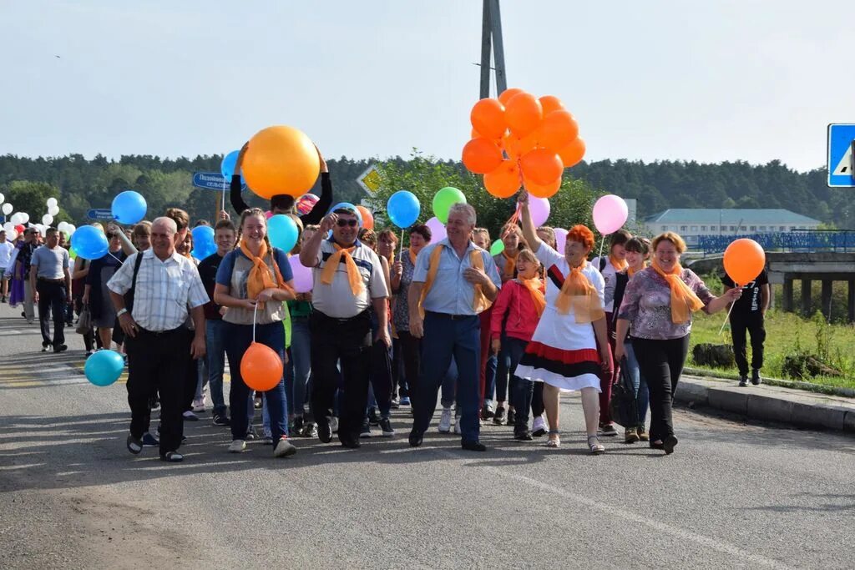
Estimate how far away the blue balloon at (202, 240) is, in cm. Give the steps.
Edge pixels: (201, 225), (201, 260)
Physical span ≈ 38.3 cm
Apparent span = 260 − 225 = 35 px
Focal length ≈ 1120 px
Depth = focal length × physical span ÷ apparent span = 1120 × 38.3 ÷ 35 = 1225.6 cm
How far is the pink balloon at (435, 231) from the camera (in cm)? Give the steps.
Edge pixels: (432, 217), (440, 240)
Physical span ≈ 29.9 cm
Apparent span = √((440 − 432)² + (240 − 217)²) = 24 px
Depth = focal length × physical span ÷ apparent span = 1120 × 29.9 ÷ 24 = 1395.3 cm
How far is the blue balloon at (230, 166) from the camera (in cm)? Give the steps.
Edge pixels: (235, 150), (227, 181)
Physical span ≈ 36.5 cm
Apparent span = √((235 − 227)² + (181 − 150)²) = 32 px
Depth = focal length × physical span ÷ apparent span = 1120 × 36.5 ÷ 32 = 1277.5 cm
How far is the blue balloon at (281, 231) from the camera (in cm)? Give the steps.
Edge pixels: (284, 214), (284, 252)
Physical span ≈ 31.6 cm
Apparent span = 252 − 214 = 38 px
Depth = focal length × physical span ÷ apparent span = 1120 × 31.6 ÷ 38 = 931.4 cm
